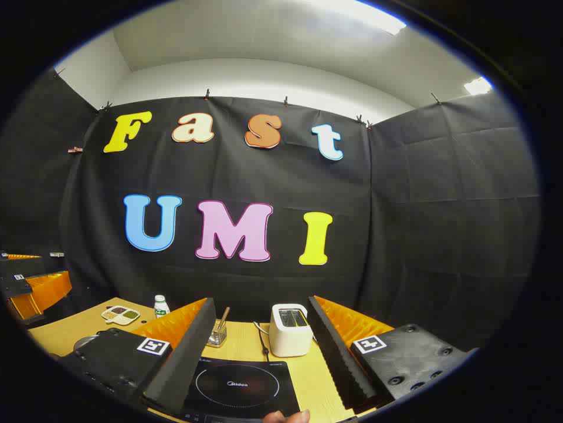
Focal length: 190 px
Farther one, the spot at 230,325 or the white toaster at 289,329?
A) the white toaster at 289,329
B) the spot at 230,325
B) the spot at 230,325
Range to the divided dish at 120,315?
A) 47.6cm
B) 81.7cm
A) 47.6cm
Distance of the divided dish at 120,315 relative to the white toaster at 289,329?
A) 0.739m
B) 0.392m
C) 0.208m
A) 0.739m
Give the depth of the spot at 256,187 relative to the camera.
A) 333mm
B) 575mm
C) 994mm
C) 994mm
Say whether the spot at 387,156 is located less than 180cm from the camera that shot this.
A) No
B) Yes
B) Yes
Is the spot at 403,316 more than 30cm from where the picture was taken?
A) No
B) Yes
B) Yes
